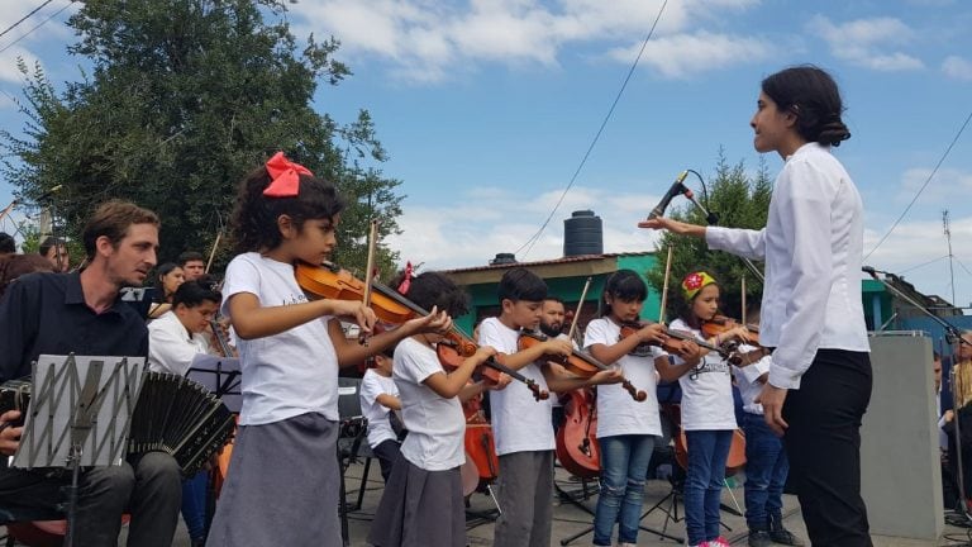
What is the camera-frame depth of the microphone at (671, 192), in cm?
465.2
